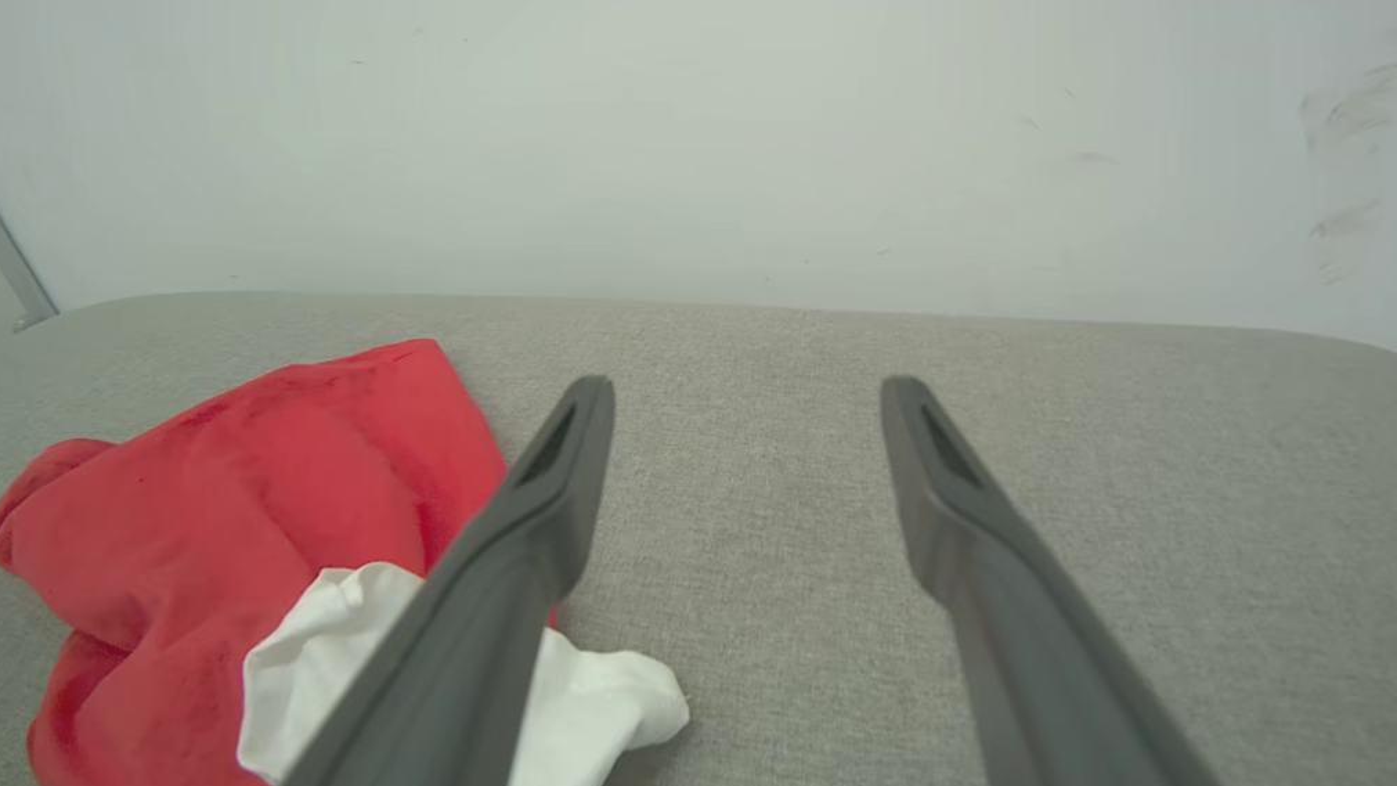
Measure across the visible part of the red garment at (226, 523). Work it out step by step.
True size ≈ 23.0 cm
Edges: (39, 781), (346, 358)
Apparent size = √((346 − 39)² + (781 − 358)²) = 523 px
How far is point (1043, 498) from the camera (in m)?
0.302
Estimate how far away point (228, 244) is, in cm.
75.1
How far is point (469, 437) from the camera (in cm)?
33.5
